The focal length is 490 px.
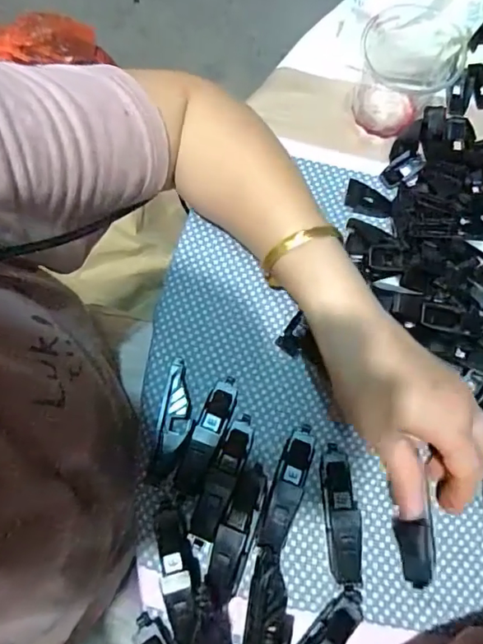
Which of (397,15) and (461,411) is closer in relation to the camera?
(461,411)

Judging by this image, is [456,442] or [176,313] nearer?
[456,442]

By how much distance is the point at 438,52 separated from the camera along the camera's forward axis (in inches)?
14.29

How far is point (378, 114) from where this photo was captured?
391 mm

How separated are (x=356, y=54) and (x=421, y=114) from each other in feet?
0.270

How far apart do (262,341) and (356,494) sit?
0.379 feet

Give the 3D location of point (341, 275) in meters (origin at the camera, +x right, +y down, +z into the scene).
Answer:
(0.057, -0.027, 0.279)

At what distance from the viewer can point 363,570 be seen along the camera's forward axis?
0.309 metres

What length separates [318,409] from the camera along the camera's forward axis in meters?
0.335

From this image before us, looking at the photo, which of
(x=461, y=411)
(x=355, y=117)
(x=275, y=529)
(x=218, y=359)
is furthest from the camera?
(x=355, y=117)

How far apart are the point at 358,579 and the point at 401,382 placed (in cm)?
13.4

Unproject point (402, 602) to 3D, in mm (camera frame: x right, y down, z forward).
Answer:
(95, 165, 303)

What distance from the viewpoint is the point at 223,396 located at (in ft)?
1.101

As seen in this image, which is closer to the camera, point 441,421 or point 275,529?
point 441,421

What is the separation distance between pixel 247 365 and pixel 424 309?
12.8cm

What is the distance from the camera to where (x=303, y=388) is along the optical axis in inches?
13.34

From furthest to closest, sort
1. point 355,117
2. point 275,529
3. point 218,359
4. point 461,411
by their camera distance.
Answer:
point 355,117 > point 218,359 > point 275,529 > point 461,411

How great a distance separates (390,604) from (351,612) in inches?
0.99

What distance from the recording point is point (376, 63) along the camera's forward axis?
0.388 metres

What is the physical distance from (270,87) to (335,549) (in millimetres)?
354

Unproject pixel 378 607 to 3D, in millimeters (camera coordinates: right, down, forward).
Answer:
(81, 169, 304)

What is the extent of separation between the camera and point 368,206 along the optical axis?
0.376 metres

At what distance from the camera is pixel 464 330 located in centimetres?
33.0
